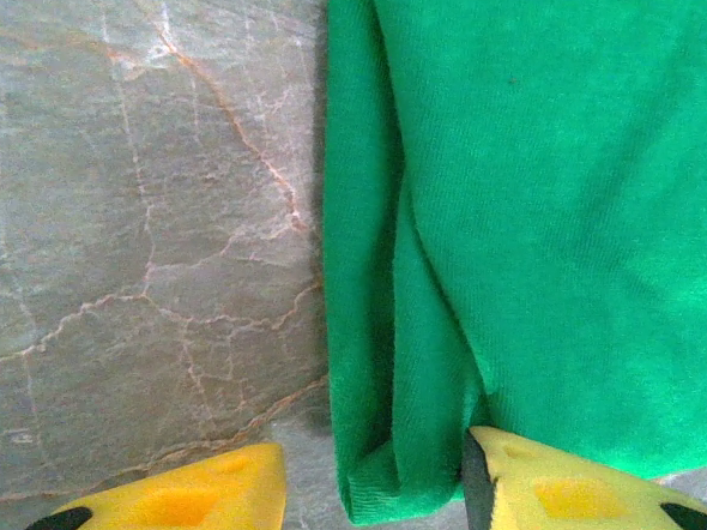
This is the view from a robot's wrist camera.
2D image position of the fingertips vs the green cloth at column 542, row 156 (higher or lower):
lower
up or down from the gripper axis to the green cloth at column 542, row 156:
up
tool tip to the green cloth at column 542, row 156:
7.1 cm
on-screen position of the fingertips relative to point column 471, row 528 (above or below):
above
